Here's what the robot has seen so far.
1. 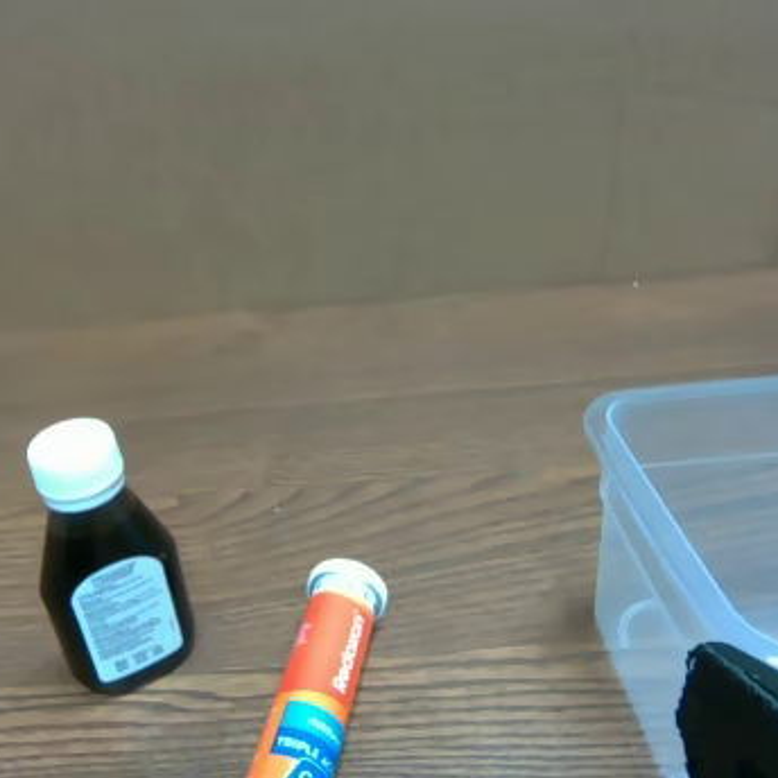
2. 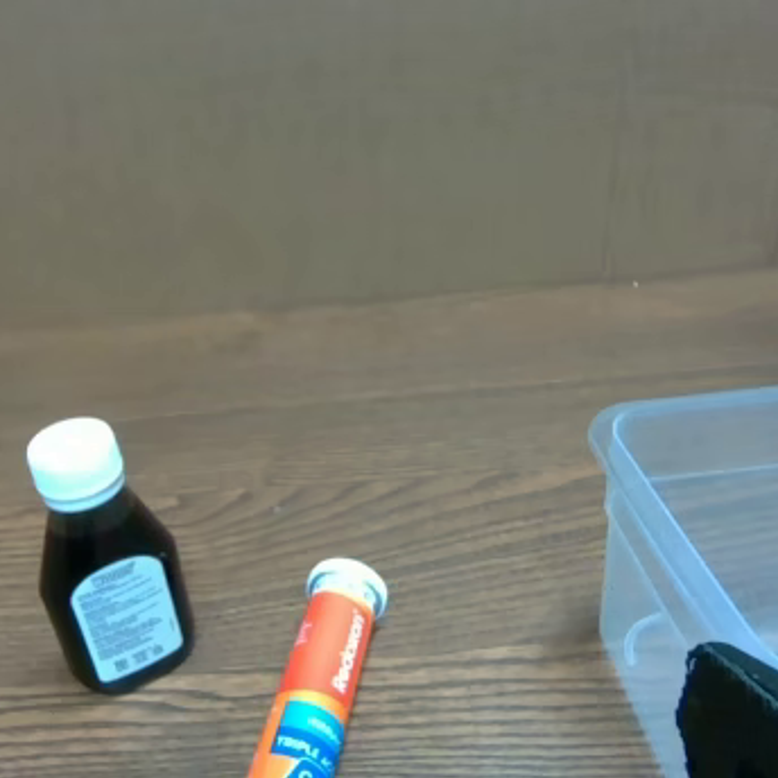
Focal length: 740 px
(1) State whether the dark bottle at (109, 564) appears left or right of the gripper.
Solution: left
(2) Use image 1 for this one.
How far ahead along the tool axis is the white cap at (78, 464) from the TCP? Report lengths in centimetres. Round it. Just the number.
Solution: 15
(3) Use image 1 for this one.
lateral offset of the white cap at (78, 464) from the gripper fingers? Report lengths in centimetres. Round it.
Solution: left: 9
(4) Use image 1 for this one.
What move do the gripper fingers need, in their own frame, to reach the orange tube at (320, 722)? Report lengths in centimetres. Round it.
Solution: left: 0, down: 13, forward: 10
